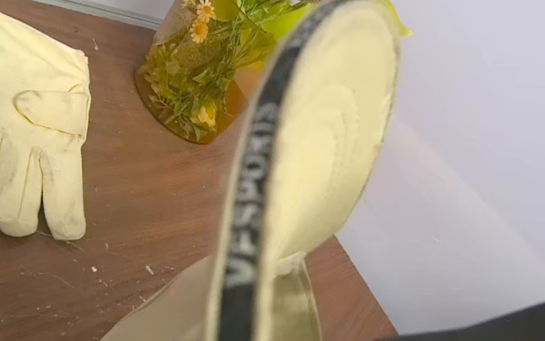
What's the spatial distance between point x=147, y=130 and the cream glove @ x=2, y=122? No need to be exact. Tell me briefly. -> About 18cm apart.
Based on this photo, what's the distance between point x=528, y=294 and point x=360, y=237? No need to be exact. Tell me briefly. -> Estimated: 22cm.
Can you estimate how far point x=198, y=190 is from point x=478, y=245? No need to be exact. Tell me briefly. -> 40cm or so.
Checking: how far is the cream glove @ x=2, y=122 from my camera right now? No need to be exact. Tell me briefly. -> Close to 32cm.
which one closer to camera, point x=147, y=130 or point x=360, y=237? Answer in a sentence. -> Point x=147, y=130 is closest.
distance from camera to point x=528, y=294? No need to be exact. Tell me briefly. -> Somewhere near 62cm.
Depth of point x=478, y=245 from the viewer? No need to be exact. Tell me briefly. -> Depth: 64cm.
Tell me how far into the scene point x=154, y=201 sits, measured from the camera. No need to be exact. Tell me briefly. -> 42cm.
